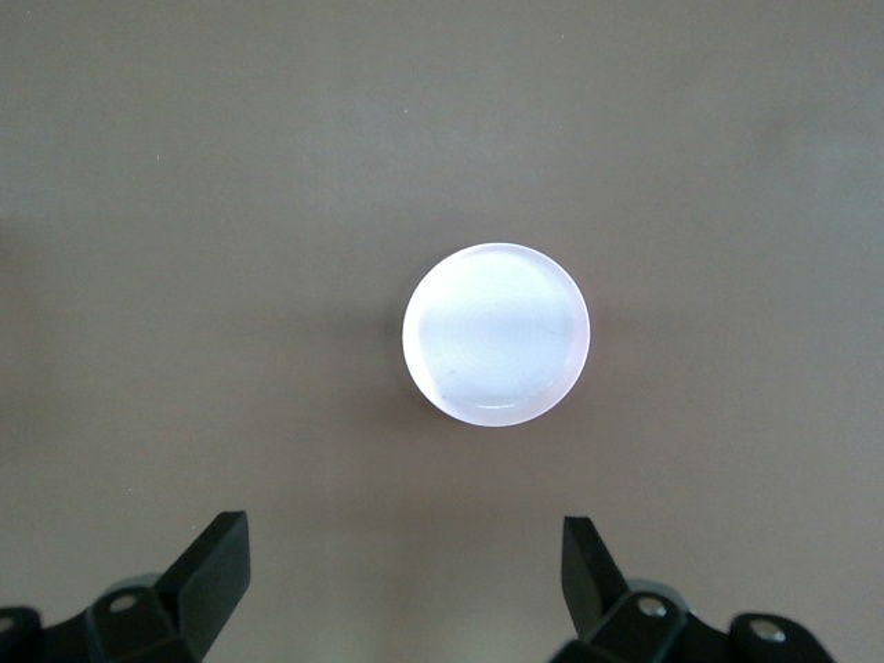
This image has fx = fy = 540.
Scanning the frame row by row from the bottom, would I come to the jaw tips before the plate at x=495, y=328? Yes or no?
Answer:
yes
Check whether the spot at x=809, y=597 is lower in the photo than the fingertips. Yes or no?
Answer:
yes
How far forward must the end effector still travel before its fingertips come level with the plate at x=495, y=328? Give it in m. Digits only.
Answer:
0.384
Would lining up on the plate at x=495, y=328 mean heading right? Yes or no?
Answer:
yes
